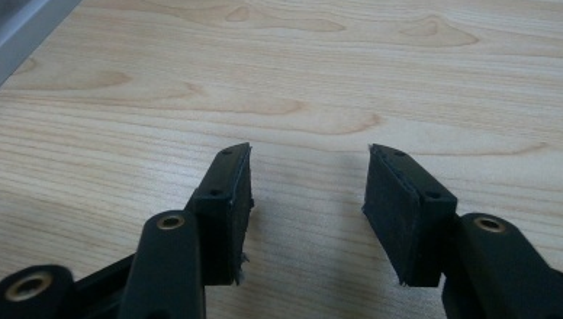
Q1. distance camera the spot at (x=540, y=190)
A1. 118 mm

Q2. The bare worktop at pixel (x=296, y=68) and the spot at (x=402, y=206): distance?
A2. 97 mm

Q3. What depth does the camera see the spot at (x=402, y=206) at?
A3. 75 mm

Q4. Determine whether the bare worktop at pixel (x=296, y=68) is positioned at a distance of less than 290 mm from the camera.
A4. Yes

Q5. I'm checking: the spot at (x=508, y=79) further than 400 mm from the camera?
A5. No

